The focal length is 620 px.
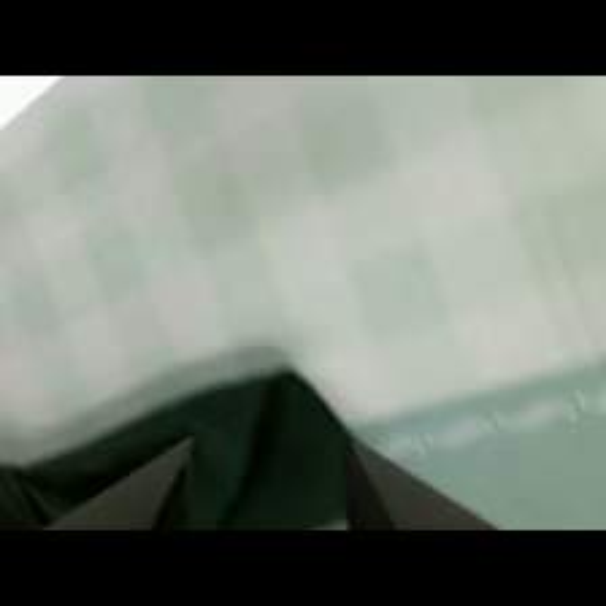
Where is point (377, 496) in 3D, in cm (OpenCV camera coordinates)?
(2.9, 4.1, 15.8)

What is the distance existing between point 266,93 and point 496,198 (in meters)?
0.129

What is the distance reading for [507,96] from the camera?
0.894ft

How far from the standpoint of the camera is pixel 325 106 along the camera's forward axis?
1.016 ft

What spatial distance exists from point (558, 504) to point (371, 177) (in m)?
0.182

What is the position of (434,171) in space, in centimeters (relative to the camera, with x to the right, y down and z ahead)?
(8.1, -7.8, 29.2)

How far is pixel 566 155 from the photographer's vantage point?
0.875 feet

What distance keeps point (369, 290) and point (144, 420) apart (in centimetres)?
17.9

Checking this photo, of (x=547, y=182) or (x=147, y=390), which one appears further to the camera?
(x=147, y=390)

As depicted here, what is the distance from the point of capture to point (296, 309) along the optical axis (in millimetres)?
338

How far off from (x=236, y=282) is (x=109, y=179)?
0.347 feet

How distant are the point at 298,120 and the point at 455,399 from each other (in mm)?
162

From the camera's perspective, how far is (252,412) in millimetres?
364

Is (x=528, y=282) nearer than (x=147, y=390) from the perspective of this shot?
Yes

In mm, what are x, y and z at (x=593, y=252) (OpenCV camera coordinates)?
(143, -36, 269)

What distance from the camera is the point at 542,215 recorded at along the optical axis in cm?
27.5

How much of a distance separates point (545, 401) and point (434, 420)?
0.053 meters

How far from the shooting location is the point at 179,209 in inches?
14.15

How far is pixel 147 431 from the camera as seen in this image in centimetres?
41.0

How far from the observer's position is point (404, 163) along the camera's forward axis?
0.298 metres
